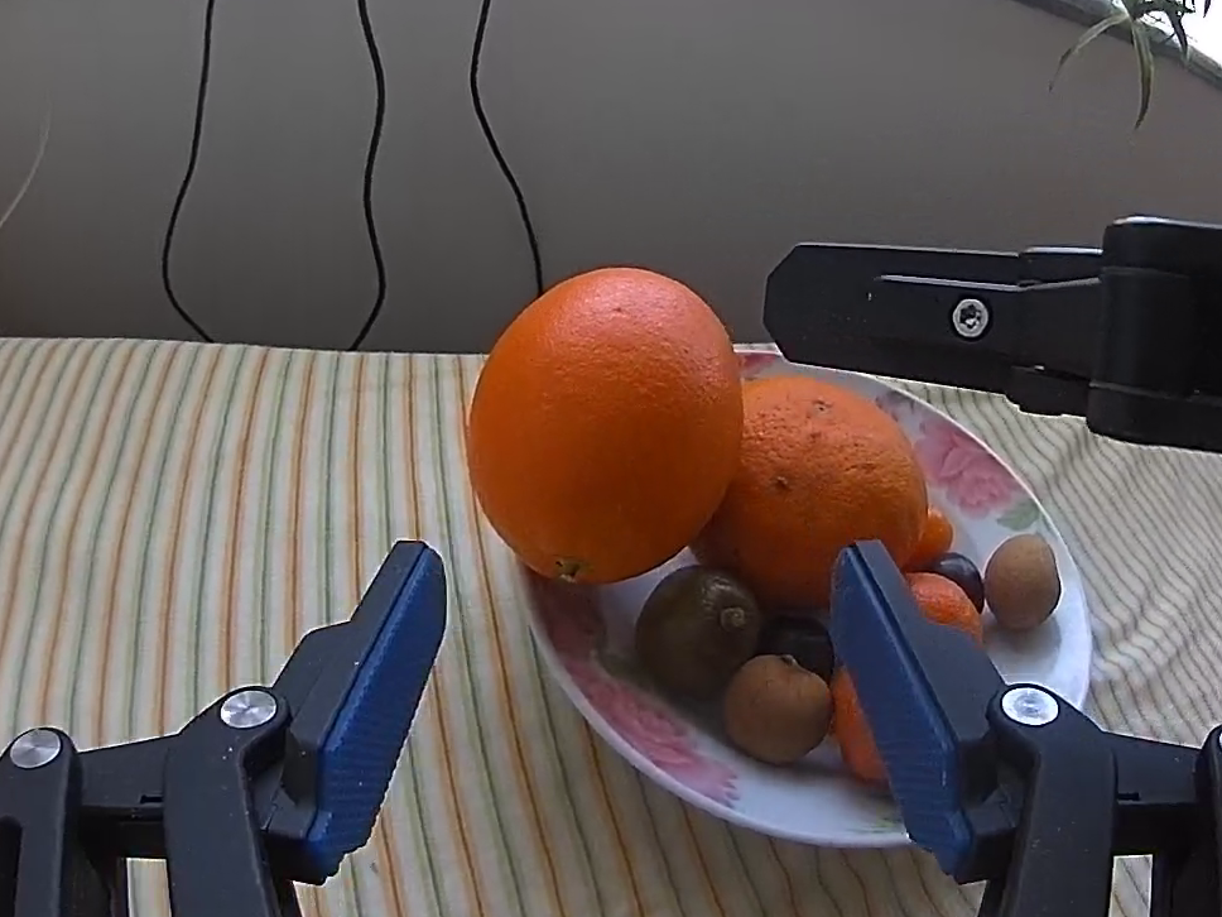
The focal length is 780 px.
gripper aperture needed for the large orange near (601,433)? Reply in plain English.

I'd put it at 60 mm.

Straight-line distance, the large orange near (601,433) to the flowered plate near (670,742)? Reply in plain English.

Just about 74 mm.

